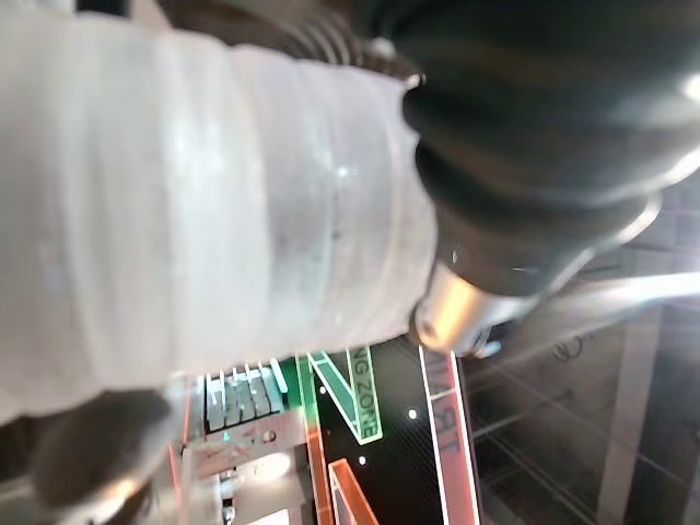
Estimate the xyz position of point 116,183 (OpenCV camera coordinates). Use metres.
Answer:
(-0.053, -0.022, 0.076)

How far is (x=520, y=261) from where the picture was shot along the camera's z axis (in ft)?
0.258

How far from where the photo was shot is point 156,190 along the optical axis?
0.259 ft

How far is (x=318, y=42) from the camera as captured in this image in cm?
9.2

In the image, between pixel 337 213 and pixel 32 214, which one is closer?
pixel 32 214

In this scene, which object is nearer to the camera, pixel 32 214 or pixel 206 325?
pixel 32 214

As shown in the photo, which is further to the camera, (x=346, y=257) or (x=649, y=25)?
(x=346, y=257)

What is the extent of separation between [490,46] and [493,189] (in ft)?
0.080

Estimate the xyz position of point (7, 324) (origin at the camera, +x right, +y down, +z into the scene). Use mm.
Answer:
(-74, 9, 72)

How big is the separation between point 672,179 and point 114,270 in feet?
0.378

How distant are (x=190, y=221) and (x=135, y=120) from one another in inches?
0.95

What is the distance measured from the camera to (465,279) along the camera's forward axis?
0.091m

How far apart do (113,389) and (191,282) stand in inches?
1.72

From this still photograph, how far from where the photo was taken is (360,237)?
0.103 m

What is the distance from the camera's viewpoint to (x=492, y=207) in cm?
6.9

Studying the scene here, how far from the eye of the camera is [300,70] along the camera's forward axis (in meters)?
0.097

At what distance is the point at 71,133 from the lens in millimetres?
71
